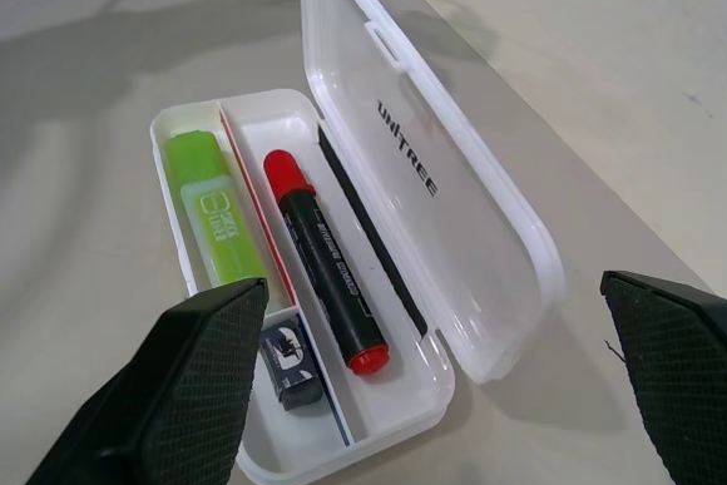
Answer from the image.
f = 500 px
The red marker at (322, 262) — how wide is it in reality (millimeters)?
17
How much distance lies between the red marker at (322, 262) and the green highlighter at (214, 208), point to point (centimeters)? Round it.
6
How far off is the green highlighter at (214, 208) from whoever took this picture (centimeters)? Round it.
22
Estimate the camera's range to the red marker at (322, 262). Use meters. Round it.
0.21
